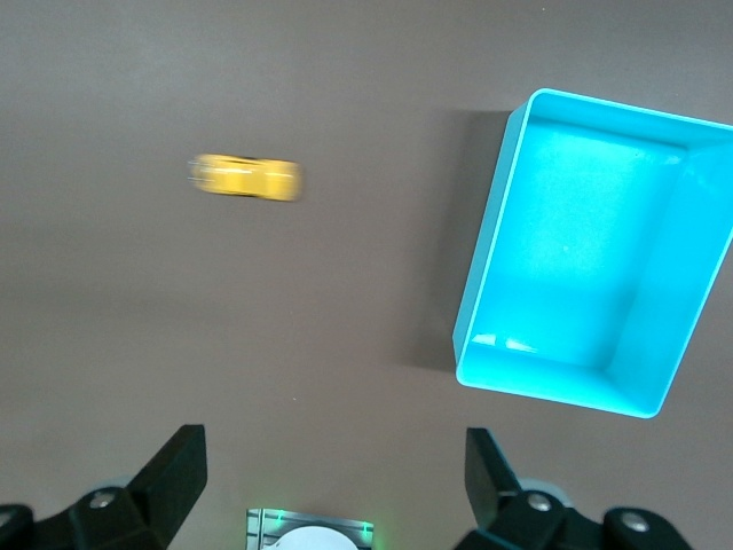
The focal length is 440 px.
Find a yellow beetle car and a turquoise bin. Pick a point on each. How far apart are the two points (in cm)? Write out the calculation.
Yellow beetle car: at (225, 174), depth ≈ 54.7 cm
Turquoise bin: at (607, 226), depth ≈ 54.9 cm
Gap across the image ≈ 48.0 cm
Depth gap = 54.9 − 54.7 = 0.2 cm
Total distance = √(gap across the image² + depth gap²) = √(48.0² + 0.2²) = 48.0 cm
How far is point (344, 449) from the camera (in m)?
0.650
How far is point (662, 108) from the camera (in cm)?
51.6
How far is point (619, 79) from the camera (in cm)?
51.0
